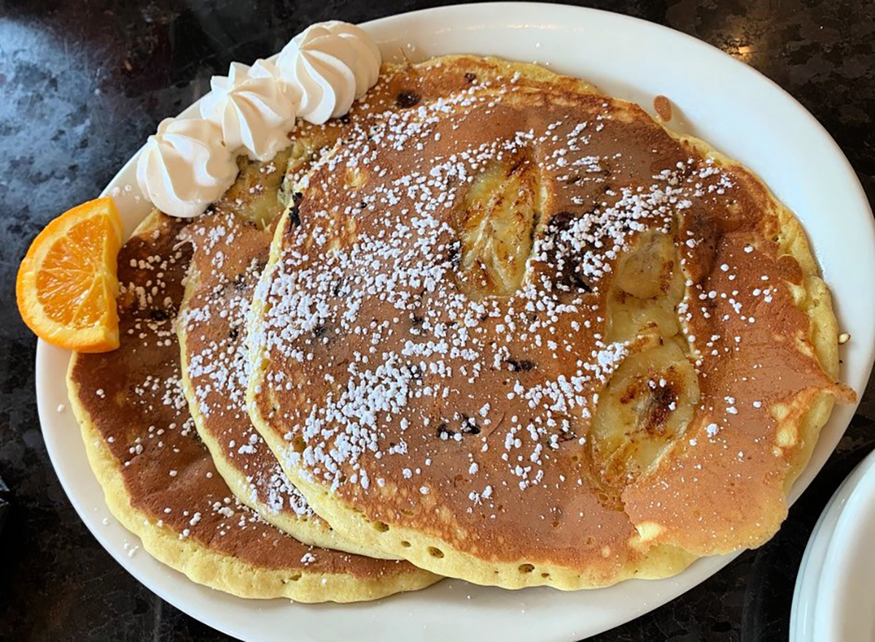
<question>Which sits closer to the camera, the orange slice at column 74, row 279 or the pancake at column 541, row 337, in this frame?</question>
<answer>The pancake is in front.</answer>
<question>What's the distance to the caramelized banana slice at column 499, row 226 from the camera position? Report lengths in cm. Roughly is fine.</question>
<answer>About 38 cm from the camera.</answer>
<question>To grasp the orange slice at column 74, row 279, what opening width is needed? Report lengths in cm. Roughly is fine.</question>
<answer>Something like 3 cm.</answer>
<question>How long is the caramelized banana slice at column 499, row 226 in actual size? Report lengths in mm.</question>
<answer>Roughly 47 mm.</answer>
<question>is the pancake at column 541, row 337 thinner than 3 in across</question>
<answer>no</answer>
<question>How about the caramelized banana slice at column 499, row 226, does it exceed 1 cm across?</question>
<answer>yes</answer>
